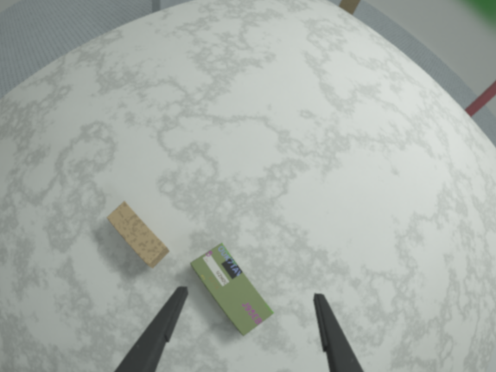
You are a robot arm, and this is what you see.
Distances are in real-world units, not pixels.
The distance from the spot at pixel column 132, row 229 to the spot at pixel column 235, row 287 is 0.125 m.
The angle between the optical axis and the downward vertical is 27 deg.
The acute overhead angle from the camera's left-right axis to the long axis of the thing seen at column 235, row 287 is 55 deg.
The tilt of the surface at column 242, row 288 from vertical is 90 deg.
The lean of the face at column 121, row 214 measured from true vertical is 90 deg.
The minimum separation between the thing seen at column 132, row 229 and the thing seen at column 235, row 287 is 0.029 m.
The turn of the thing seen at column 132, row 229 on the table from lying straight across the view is 41 deg.
